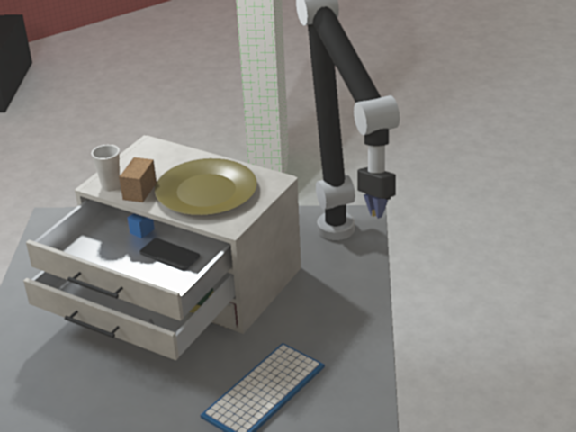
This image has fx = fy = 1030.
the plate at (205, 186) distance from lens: 2.6 m.
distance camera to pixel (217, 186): 2.6 m.
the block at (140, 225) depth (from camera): 2.6 m.
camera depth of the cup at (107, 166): 2.6 m.
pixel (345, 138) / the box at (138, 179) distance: 2.5 m.
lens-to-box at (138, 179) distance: 2.5 m.
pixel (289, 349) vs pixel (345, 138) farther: Pixel (345, 138).
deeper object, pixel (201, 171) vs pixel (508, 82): Pixel (508, 82).
